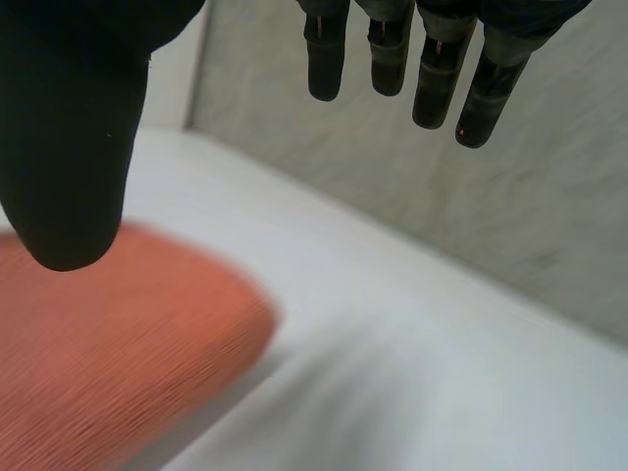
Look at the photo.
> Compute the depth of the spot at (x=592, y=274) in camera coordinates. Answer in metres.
0.526m.
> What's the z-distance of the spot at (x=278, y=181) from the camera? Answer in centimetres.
74.9cm.
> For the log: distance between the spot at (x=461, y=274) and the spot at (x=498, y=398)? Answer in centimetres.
28.0cm.
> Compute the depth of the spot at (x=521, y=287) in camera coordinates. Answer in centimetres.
57.7cm.
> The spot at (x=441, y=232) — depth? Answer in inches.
24.9in.
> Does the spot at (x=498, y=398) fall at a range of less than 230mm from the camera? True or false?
False.
